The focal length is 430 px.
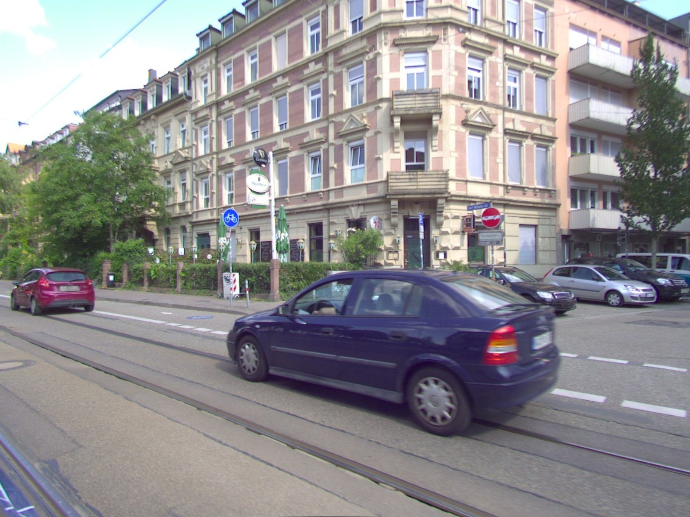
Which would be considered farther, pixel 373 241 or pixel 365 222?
pixel 365 222

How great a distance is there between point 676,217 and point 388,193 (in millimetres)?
12084

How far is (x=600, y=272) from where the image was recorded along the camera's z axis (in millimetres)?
16193

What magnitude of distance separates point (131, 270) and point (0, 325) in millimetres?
13707

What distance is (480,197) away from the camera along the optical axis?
1993 cm

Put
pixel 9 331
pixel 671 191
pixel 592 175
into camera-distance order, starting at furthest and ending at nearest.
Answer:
1. pixel 592 175
2. pixel 671 191
3. pixel 9 331

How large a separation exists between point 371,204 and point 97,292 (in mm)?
11949

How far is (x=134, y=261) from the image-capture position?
78.6ft

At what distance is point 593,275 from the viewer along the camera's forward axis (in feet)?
53.2

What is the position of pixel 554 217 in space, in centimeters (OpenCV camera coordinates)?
(1099, -208, 2297)

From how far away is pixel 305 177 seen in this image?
2322 cm

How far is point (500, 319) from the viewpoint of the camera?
4.79 metres

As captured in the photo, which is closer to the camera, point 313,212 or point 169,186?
point 313,212

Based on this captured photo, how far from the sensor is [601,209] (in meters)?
23.1

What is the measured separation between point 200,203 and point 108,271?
291 inches

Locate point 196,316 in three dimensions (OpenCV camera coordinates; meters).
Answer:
(-4.14, 1.56, 11.84)

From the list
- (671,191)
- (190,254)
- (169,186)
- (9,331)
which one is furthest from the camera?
(169,186)

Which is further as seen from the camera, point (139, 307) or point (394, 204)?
point (394, 204)

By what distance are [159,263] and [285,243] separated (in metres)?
7.62

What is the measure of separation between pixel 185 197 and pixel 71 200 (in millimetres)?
7340

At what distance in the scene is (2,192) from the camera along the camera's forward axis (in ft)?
152

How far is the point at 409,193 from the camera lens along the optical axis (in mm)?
18492

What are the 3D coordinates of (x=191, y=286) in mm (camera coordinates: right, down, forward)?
(-7142, 1271, 19824)
